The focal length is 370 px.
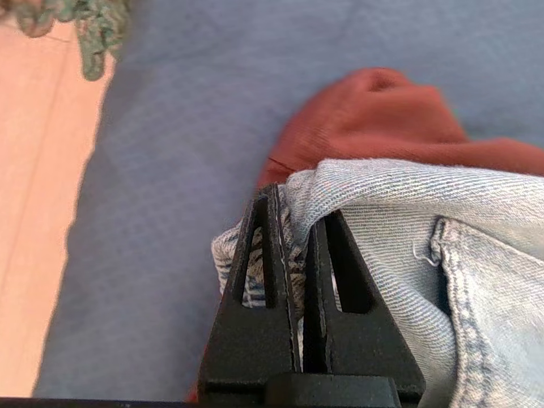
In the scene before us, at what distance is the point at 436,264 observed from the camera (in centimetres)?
16.2

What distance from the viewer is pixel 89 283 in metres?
0.194

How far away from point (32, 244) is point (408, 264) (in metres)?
0.872

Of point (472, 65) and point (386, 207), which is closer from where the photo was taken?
point (386, 207)

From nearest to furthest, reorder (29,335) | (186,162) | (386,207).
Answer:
(386,207), (186,162), (29,335)

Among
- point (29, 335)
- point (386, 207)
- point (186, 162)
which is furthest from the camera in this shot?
point (29, 335)

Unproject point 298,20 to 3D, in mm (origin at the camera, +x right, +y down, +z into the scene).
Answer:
(15, -104, 212)

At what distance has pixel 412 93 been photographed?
0.584 feet

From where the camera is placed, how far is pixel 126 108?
207mm

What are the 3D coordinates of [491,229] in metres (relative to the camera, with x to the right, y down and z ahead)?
(0.093, 0.011, 0.161)

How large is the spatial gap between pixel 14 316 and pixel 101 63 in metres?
0.597

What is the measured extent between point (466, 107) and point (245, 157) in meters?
0.136

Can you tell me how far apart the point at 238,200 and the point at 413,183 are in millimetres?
89

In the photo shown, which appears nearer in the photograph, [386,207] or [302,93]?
[386,207]

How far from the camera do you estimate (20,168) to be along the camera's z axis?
81.4 cm

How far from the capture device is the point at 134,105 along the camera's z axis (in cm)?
20.6

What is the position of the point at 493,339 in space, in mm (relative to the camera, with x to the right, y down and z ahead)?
(95, 58, 161)

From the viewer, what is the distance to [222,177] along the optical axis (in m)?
0.197

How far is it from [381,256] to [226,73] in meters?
0.127

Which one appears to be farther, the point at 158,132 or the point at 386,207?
the point at 158,132

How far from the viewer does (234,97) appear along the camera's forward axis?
20.4 cm

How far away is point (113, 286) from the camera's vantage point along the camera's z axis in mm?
191

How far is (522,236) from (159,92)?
19.0 centimetres
